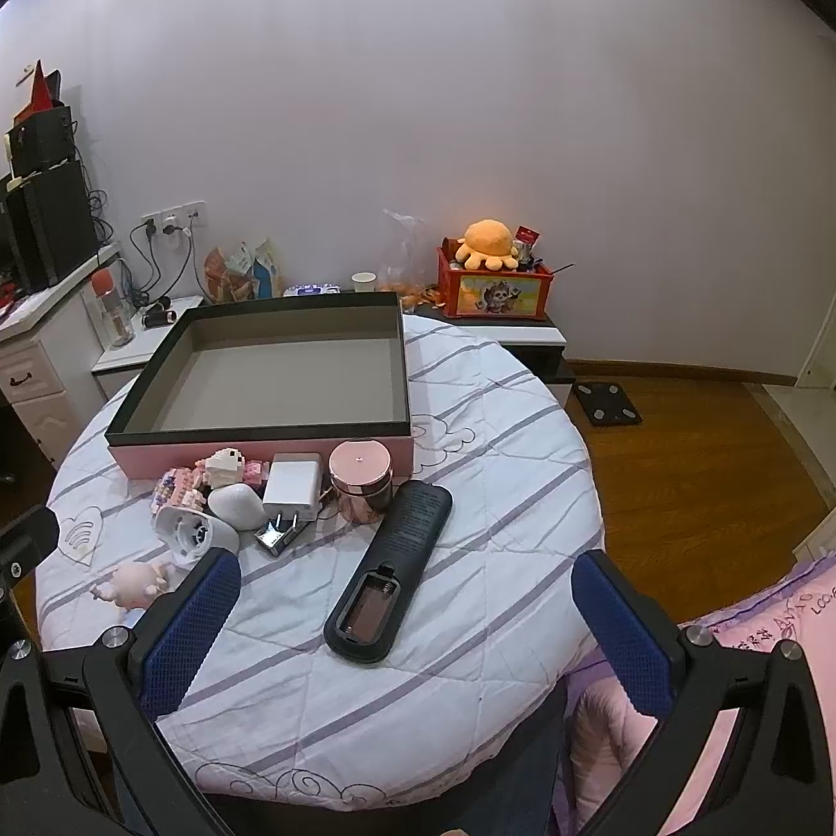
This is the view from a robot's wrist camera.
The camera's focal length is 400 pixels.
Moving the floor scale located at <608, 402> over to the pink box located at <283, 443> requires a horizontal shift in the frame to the left.
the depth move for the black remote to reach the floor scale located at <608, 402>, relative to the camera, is farther
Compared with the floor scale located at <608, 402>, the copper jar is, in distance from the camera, closer.
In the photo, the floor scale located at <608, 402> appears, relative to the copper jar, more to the right.
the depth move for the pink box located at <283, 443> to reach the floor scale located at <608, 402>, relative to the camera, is farther
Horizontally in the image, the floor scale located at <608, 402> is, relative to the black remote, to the right.
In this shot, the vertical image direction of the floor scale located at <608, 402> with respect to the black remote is up.
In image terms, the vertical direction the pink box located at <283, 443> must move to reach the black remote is down.
